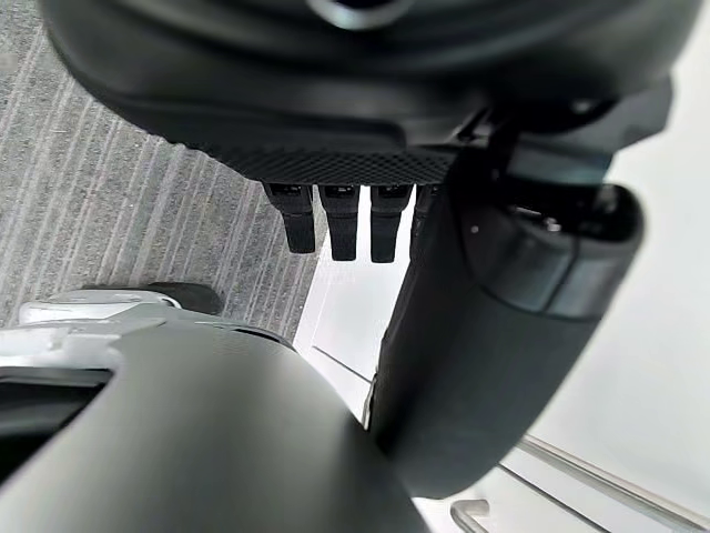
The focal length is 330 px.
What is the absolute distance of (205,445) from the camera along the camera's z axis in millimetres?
60

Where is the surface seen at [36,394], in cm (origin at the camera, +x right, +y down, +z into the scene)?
(-7.9, 2.6, 7.6)

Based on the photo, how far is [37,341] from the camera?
0.108 m

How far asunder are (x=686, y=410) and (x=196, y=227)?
25.30 inches

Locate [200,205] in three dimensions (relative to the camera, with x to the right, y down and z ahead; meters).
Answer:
(-0.300, -0.135, 0.578)

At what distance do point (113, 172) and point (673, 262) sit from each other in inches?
26.78

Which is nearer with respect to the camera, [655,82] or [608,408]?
[655,82]

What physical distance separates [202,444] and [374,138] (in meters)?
0.063

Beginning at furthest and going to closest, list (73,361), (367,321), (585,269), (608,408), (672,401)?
(367,321), (608,408), (672,401), (73,361), (585,269)

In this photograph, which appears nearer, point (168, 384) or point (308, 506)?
point (308, 506)

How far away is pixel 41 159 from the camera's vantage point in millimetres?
474

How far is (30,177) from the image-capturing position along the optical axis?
0.470 metres

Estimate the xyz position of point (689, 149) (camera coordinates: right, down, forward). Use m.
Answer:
(0.175, -0.074, 0.180)

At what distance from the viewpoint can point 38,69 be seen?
0.454 meters

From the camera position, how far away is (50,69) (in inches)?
18.16

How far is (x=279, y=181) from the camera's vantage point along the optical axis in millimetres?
93

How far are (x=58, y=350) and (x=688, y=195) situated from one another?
0.283m

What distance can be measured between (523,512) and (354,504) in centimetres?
20.0

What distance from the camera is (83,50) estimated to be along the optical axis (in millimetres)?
42

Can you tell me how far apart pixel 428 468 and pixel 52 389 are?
0.296 ft

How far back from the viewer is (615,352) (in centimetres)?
18.4

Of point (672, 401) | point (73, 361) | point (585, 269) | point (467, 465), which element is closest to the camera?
point (585, 269)

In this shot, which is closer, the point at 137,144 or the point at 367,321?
the point at 367,321
